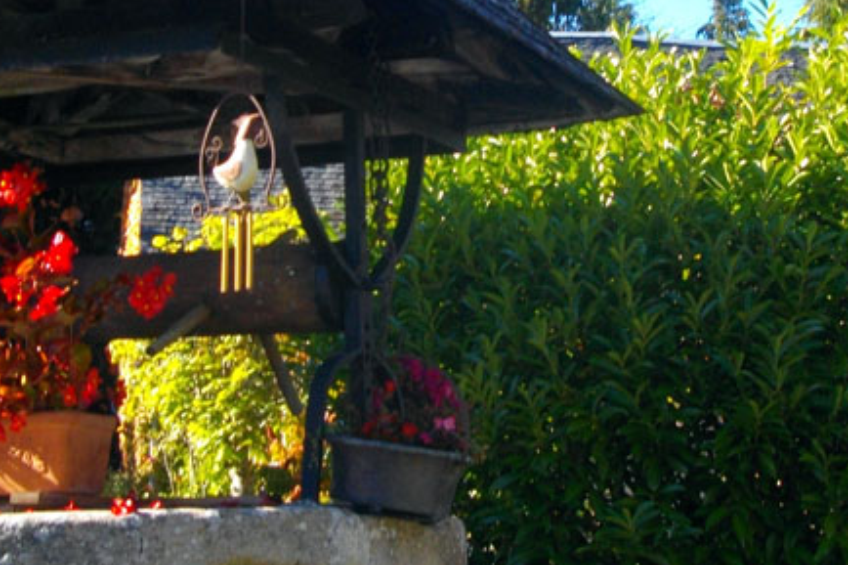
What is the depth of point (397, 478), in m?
3.59
